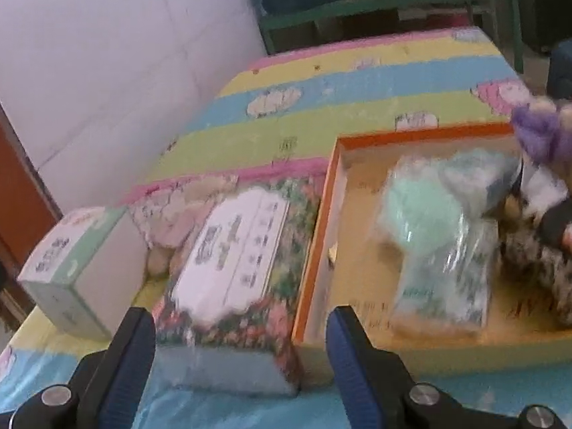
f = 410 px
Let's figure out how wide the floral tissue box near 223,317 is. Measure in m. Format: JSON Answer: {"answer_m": 0.075}
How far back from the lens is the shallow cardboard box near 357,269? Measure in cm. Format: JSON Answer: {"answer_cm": 27.8}
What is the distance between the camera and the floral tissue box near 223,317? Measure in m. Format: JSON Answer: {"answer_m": 0.212}
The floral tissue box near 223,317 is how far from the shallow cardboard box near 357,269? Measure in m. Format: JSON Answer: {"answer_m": 0.113}
